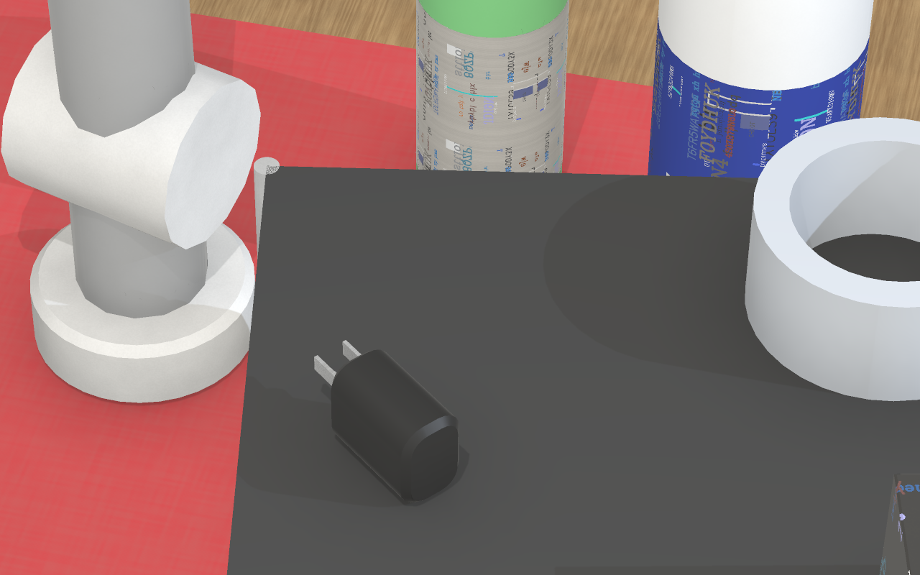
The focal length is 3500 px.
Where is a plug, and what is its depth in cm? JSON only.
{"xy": [392, 423], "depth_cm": 121.9}
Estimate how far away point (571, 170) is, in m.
1.615
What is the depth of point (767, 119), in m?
1.432
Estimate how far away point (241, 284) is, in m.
1.509
